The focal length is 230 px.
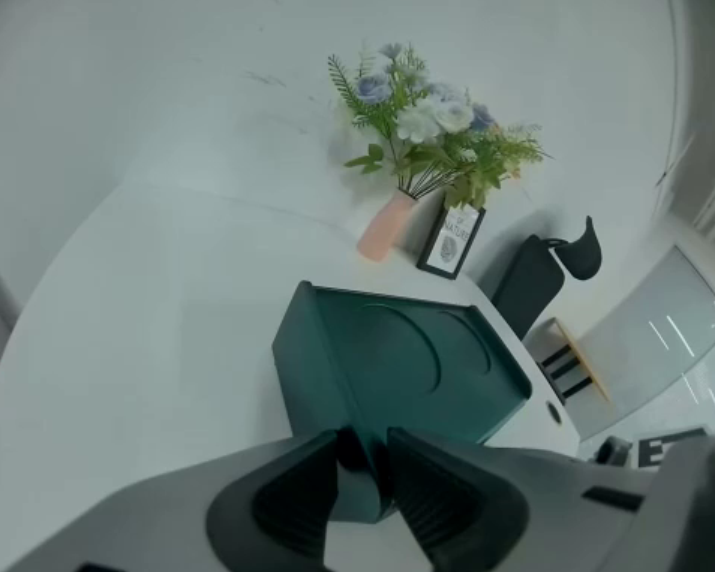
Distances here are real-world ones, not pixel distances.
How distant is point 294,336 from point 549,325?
2.697 meters

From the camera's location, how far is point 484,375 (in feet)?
0.631

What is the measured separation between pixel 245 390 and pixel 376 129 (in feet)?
1.102

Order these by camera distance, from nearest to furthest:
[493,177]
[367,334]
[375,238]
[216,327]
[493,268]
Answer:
[367,334] → [216,327] → [493,177] → [375,238] → [493,268]

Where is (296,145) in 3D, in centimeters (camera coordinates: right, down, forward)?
(-9.4, -22.1, 32.9)

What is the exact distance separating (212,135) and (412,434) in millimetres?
413

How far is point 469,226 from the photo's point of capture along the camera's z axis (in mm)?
544

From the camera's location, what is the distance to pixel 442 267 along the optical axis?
552 millimetres

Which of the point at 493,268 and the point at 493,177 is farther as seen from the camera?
the point at 493,268

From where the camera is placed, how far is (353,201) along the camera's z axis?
1.409 ft

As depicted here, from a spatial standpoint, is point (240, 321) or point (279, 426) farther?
point (240, 321)

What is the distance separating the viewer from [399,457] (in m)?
0.085

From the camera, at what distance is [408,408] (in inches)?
5.04

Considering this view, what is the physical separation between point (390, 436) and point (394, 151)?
1.140ft

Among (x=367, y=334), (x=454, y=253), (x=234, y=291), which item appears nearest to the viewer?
(x=367, y=334)

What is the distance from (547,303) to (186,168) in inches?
50.63

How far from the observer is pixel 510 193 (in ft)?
1.780

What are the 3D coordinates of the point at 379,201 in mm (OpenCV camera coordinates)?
(44, -169, 445)

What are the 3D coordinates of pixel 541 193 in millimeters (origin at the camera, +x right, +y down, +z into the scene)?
(558, -301, 576)

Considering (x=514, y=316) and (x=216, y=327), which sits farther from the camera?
(x=514, y=316)

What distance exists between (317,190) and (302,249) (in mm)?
127

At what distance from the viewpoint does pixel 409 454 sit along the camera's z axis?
78mm

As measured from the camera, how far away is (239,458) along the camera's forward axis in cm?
6.4
